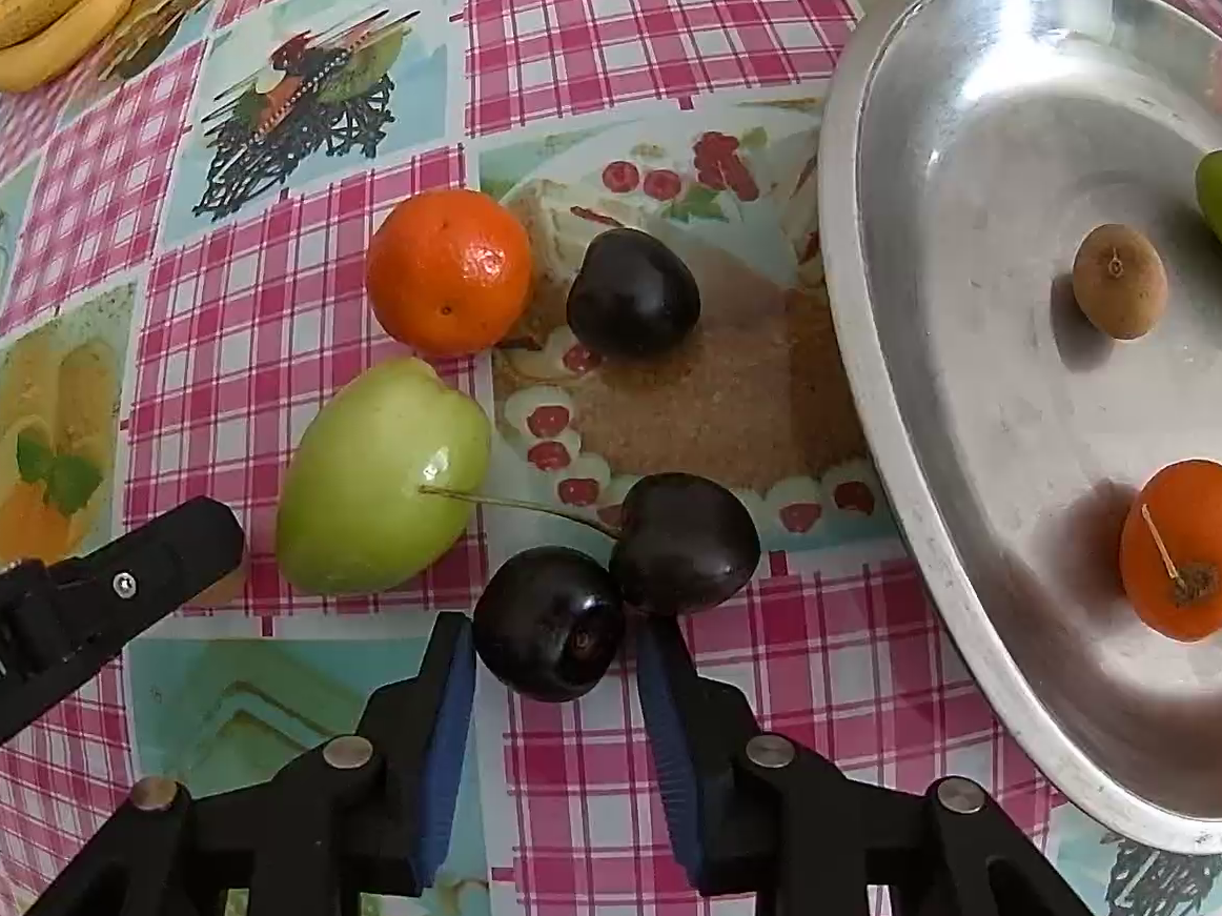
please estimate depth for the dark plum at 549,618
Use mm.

Estimated at 112 mm.

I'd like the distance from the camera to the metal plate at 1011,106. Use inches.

The depth is 4.9 in.

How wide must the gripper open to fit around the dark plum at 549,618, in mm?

About 28 mm across.

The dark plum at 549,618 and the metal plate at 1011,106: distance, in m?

Somewhere around 0.182 m.

